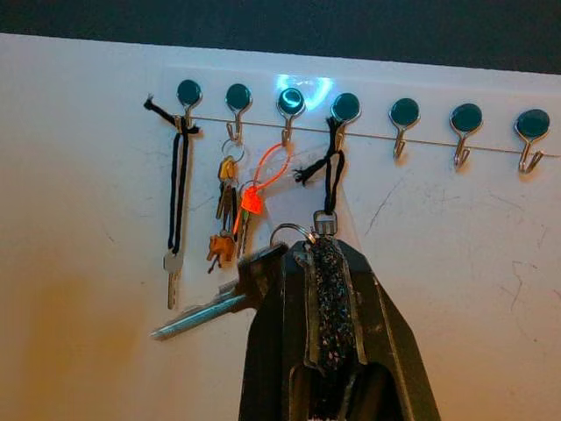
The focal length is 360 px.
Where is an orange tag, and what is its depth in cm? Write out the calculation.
Location: (252, 202)
Edges: (252, 186), (252, 212)
Span in the image = 212 - 186 = 26 px
Actual span ≈ 1.8 cm
Depth = focal length * actual span / span in the image = 360 * 1.8 / 26 = 24.9 cm
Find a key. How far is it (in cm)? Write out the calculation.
Location: (172, 260)
Edges: (173, 254), (173, 307)
Span in the image = 307 - 254 = 53 px
Actual span ≈ 4.5 cm
Depth = focal length * actual span / span in the image = 360 * 4.5 / 53 = 30.6 cm
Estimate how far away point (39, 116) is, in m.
0.313
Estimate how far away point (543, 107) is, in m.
0.227
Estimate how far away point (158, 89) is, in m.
0.284
